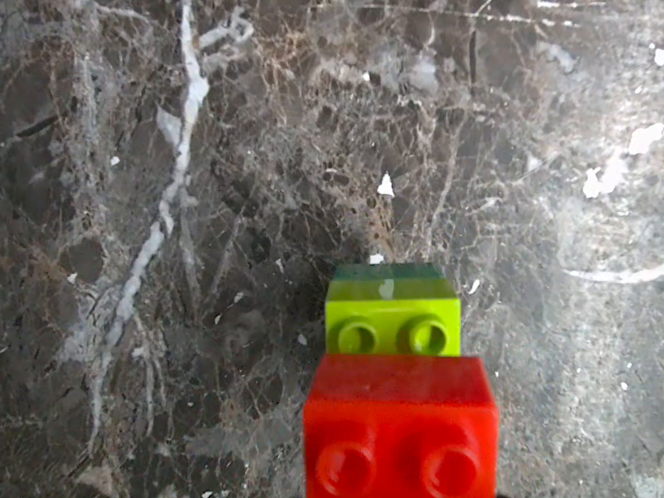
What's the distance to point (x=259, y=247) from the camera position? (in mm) Roughly 196 mm.
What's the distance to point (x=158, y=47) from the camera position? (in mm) Roughly 188 mm.
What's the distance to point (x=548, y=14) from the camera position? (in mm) Roughly 172 mm.
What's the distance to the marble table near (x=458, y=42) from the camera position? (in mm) Roughly 177 mm.
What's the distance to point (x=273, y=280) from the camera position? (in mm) Roughly 197 mm.
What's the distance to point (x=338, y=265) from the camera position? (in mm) Roughly 180 mm.
